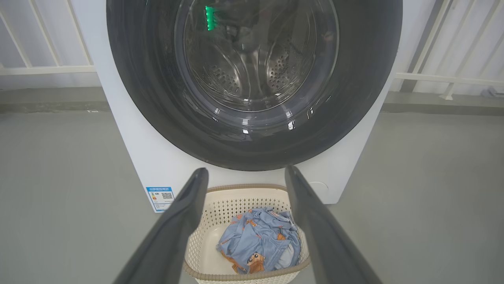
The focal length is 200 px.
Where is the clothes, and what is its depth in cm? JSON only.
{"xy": [260, 236], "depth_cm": 45.3}
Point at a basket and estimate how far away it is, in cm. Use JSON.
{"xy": [220, 197], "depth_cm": 52.1}
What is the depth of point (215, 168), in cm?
48.5
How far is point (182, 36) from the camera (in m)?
0.331
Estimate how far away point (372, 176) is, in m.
0.756
